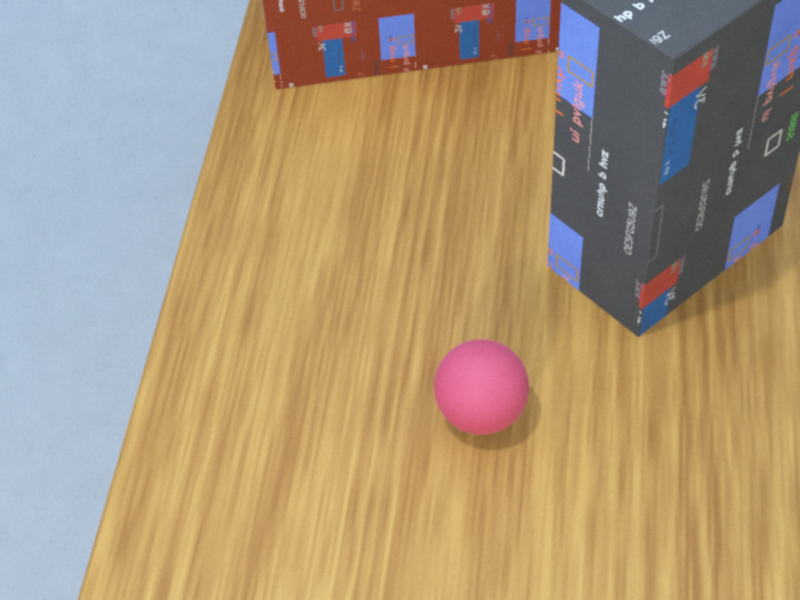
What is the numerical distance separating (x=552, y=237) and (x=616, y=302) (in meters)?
0.042

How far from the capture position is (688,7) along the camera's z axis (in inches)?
22.16

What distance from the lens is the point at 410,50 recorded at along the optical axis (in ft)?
2.550

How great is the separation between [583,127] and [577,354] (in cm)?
10.8

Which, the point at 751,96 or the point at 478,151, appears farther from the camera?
the point at 478,151

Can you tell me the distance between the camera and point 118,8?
1873 millimetres

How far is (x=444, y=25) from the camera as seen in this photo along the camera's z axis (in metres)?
0.768

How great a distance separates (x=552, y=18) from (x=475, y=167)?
3.73 inches

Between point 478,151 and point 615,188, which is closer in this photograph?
point 615,188

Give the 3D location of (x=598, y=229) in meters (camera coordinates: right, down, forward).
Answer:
(0.085, -0.030, 0.648)

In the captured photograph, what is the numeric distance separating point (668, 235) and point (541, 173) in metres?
0.122

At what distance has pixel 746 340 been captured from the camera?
26.32 inches

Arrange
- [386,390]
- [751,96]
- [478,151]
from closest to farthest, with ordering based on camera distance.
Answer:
[751,96] → [386,390] → [478,151]

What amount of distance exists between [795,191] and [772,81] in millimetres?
124

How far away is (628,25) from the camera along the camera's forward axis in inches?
21.96

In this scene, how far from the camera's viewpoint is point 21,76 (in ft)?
5.908

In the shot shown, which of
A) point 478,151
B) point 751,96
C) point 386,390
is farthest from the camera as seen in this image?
point 478,151

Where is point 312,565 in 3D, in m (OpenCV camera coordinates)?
(-0.035, 0.106, 0.606)

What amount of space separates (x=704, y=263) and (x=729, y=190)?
0.136ft

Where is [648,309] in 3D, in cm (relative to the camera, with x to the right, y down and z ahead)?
(10.8, 0.4, 66.1)

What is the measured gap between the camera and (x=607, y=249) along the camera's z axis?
651 mm

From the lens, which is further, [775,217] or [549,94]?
[549,94]

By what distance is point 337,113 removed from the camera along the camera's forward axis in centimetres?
77.1
